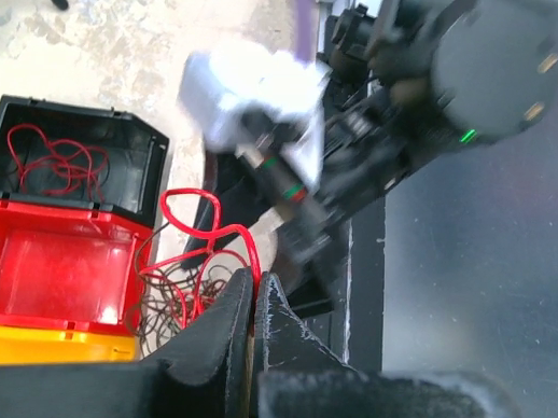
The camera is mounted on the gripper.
Prompt: So how far is pixel (207, 359) from pixel (368, 352) in cm? Format: JSON
Response: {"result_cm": 48.5}

Prompt: Taking depth into account, what's the distance between pixel (505, 321) and pixel (515, 207) in cm? Format: JSON
Response: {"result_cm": 17.3}

Prompt: Guess how far pixel (515, 207) is from the lens. Measure in cm. Format: JSON
Response: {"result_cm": 62.5}

Prompt: How far back from pixel (207, 359) is pixel (505, 321) along the optical axis in cm? Format: JSON
Response: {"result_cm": 49.0}

Prompt: Which one is deeper in the image, pixel (368, 352) or pixel (424, 17)? Format: JSON
Response: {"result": "pixel (368, 352)"}

Prompt: What's the distance to pixel (55, 238) from the camera position in cm? Format: JSON
Response: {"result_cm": 49.4}

